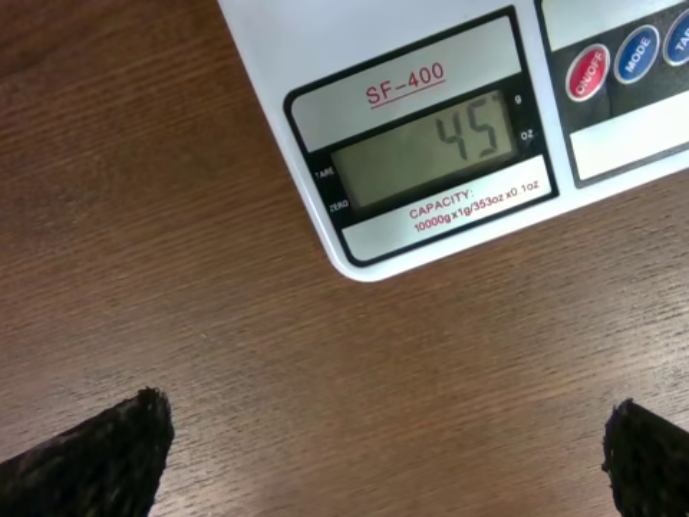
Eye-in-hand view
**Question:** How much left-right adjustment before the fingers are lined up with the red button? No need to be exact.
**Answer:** 6 centimetres right.

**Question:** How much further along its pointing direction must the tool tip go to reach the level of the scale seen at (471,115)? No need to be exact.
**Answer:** It's 7 centimetres.

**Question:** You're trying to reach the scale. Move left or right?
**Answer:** Confirmed: right.

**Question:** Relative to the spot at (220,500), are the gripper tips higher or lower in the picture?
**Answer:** The gripper tips are higher in the picture.

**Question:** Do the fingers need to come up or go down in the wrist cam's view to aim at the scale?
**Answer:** Direction: up.

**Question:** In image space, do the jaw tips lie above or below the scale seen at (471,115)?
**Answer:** In the photo, the jaw tips are below the scale seen at (471,115).

